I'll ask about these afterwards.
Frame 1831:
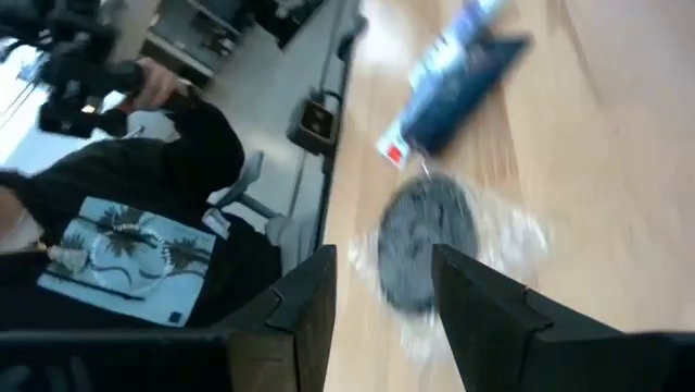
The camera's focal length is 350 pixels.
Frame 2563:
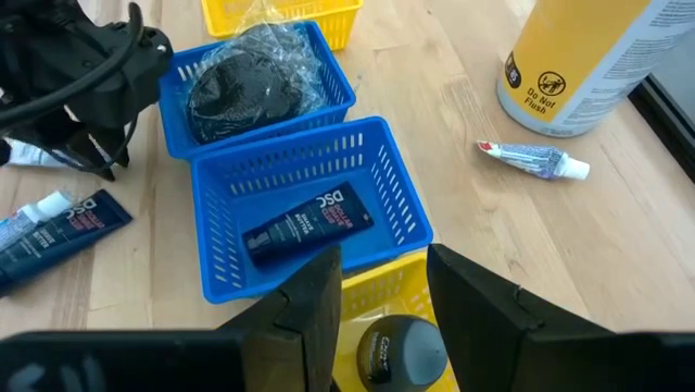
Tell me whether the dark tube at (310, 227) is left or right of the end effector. left
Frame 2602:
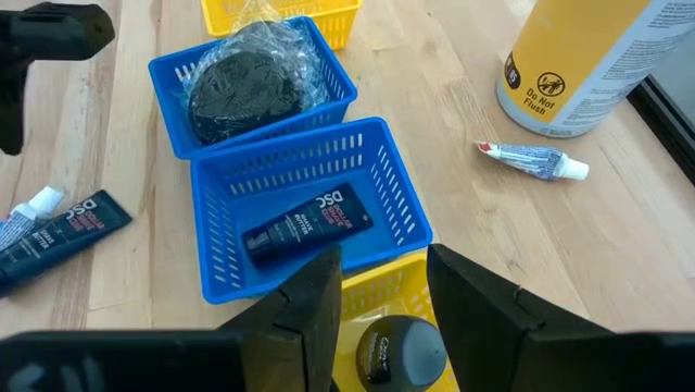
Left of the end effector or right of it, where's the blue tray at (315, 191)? left
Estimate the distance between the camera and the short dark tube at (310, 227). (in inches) 10.8
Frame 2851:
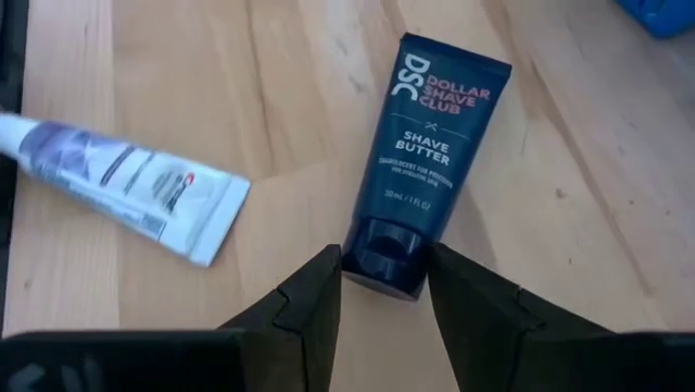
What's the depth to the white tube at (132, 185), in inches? 5.1
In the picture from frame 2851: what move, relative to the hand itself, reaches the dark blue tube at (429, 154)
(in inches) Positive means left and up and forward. (-0.6, 1.1, 0.7)
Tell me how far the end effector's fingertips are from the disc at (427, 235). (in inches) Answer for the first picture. 5.2
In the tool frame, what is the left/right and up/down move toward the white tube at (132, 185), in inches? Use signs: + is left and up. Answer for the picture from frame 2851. (3.6, 0.6)
